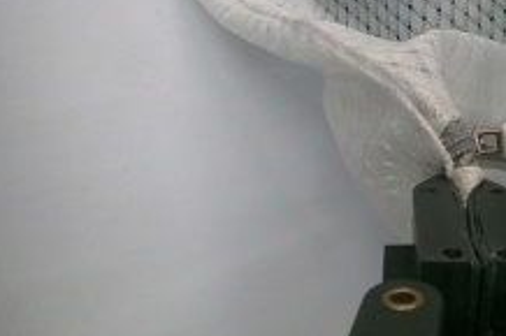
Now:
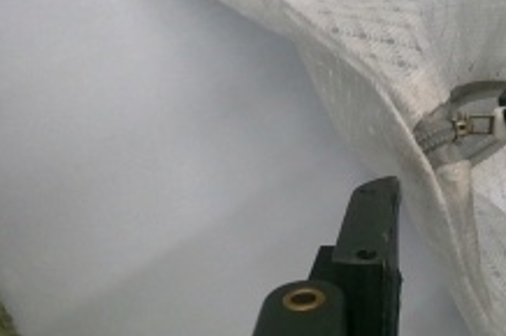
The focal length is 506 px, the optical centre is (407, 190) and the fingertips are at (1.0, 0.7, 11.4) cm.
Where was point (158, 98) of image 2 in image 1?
[184, 141]
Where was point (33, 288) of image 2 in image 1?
out of view
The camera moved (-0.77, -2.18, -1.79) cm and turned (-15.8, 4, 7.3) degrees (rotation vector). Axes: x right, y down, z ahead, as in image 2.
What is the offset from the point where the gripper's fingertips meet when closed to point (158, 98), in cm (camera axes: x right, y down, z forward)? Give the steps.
Match in image 1: (184, 141)
Lens distortion: small
With the camera's turn undone = (184, 141) rotated by (15.8, -4, -7.3) degrees = (111, 23)
Parallax in y = 23 - 98 = -75 px
Pixels from centre = 23 - 190 = -167 px
Depth = (focal length * move down - pixels from centre * move ahead) / parallax = (506 * (-2.18) - (-167) * (-1.79)) / (-75) = (-1103.08 - 298.93) / (-75) = -1402.01 / (-75) = 18.7 cm
Right of the camera = (x - centre x) * depth / focal length = (158 - 407) * 18.7 / 506 = -9.2 cm
Down from the camera = (y - centre y) * depth / focal length = (98 - 190) * 18.7 / 506 = -3.4 cm
Offset = (right, down, depth) - fingertips = (-9.2, -3.4, 18.7) - (1.0, 0.7, 11.4) = (-10.2, -4.1, 7.3) cm
Between the fingers? no
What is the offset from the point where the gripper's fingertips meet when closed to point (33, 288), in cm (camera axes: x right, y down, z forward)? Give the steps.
Match in image 1: out of view, so can't triangulate
Depth by eye: about 15.0 cm
Right of the camera = (x - centre x) * depth / focal length = (33 - 407) * 15.0 / 506 = -11.1 cm
Down from the camera = (y - centre y) * depth / focal length = (288 - 190) * 15.0 / 506 = 2.9 cm
Offset = (right, down, depth) - fingertips = (-11.1, 2.9, 15.0) - (1.0, 0.7, 11.4) = (-12.1, 2.2, 3.6) cm
Between the fingers? no
